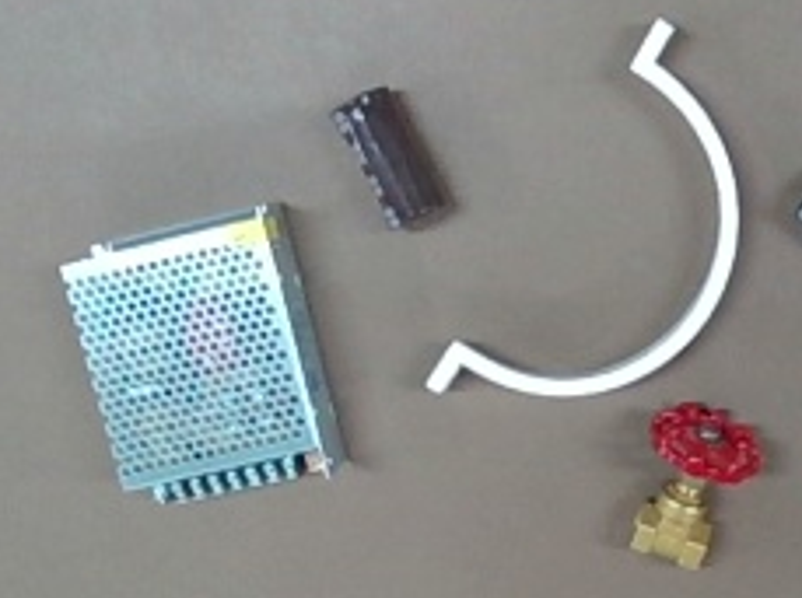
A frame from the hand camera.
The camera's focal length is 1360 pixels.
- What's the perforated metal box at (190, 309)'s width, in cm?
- approx. 10.5 centimeters
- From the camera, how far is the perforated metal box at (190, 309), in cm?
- approx. 61.9 centimeters
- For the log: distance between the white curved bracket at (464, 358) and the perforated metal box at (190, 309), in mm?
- approx. 126 millimeters
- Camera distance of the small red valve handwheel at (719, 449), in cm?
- approx. 61.4 centimeters
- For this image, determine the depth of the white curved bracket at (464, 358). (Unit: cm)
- approx. 62.7 centimeters
